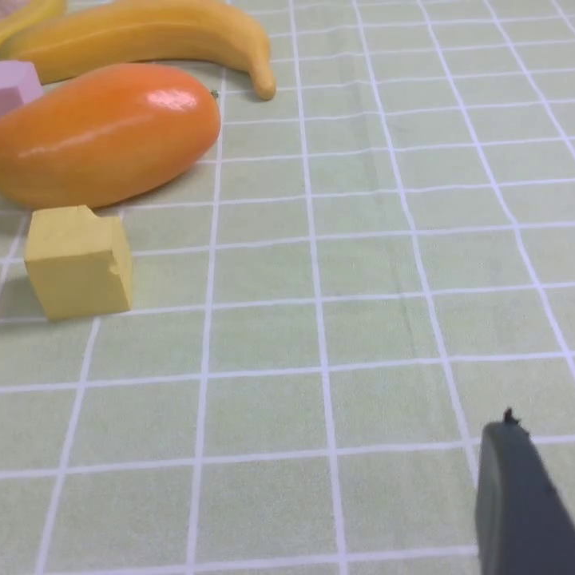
Prompt: Please check if the yellow foam cube's width goes beyond 1 in.
Response: yes

Prompt: Give me the direct distance from the yellow foam cube seen at (x=78, y=258) to the glossy orange mango seen at (x=89, y=146). Tell me briefly.
Response: Straight line: 3.1 in.

Prompt: Which is further off, the yellow foam cube or the glossy orange mango? Tell me briefly.
Response: That would be the glossy orange mango.

